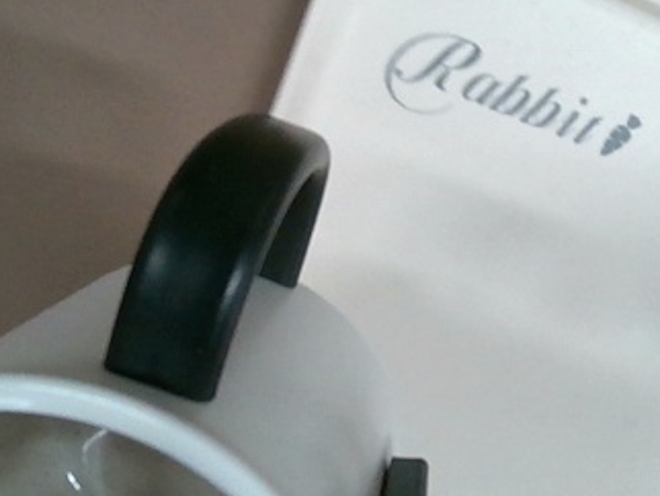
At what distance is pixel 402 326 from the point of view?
27.7cm

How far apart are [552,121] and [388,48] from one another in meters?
0.059

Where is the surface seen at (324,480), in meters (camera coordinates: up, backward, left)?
(-0.034, -0.118, 0.000)

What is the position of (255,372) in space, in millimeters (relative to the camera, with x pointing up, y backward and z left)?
(-19, -127, 11)

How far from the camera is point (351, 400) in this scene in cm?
14.7

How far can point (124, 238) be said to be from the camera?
0.876ft

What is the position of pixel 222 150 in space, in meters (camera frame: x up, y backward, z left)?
(0.014, -0.117, 0.015)

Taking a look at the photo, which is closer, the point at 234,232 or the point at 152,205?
the point at 234,232

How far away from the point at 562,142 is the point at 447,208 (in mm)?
44

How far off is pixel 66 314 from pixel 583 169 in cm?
18.6

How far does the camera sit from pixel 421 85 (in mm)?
250

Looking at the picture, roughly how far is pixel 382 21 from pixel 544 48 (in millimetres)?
53

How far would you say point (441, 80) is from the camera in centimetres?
25.0

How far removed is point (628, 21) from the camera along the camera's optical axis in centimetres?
24.6

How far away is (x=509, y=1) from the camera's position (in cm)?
24.2

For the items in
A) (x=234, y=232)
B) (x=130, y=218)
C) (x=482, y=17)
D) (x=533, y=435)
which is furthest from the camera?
(x=533, y=435)

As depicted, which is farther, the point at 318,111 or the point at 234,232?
the point at 318,111

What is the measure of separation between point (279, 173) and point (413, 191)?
150 millimetres

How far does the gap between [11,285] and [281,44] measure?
0.118m

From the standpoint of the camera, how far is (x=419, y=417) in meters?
0.288

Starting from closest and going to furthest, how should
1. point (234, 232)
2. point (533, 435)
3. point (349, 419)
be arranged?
point (234, 232)
point (349, 419)
point (533, 435)

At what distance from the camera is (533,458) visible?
0.296 meters

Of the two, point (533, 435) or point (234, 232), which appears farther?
point (533, 435)
